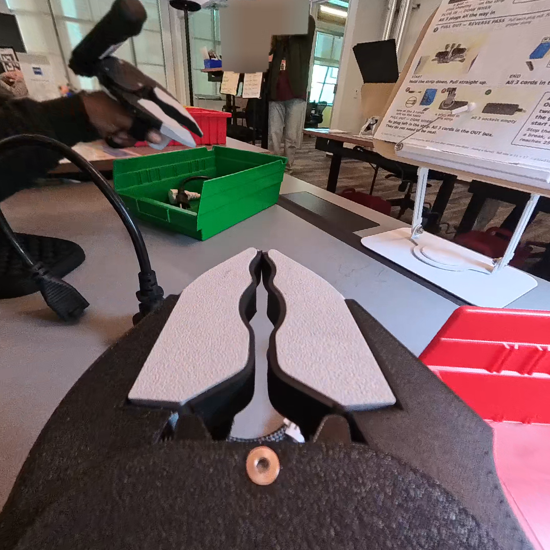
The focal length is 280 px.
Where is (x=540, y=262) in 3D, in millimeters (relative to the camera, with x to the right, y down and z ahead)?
(1621, -81, 1789)

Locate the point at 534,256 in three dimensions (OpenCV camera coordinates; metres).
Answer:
(1.705, -0.126, 1.920)

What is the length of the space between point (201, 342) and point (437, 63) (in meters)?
0.527

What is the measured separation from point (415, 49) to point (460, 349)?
0.473 meters

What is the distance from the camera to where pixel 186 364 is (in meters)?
0.072

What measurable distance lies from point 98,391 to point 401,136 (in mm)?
499

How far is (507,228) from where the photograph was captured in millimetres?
1943

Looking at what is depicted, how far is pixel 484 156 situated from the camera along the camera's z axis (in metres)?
0.352

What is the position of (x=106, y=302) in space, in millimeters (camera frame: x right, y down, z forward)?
(-197, 31, 317)

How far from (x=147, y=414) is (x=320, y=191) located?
77.4 centimetres

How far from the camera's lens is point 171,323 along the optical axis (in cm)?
8.4

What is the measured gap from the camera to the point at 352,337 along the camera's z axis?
81 mm

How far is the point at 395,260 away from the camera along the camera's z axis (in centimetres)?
45.3

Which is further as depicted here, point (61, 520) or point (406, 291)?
point (406, 291)

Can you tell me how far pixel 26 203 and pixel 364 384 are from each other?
73.0cm

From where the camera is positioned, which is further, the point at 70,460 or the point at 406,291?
the point at 406,291

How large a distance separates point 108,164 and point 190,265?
49.8 cm

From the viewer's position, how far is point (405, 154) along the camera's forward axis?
42.1 centimetres

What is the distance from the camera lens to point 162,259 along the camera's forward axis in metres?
0.407

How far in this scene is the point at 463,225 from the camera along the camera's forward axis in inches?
72.12
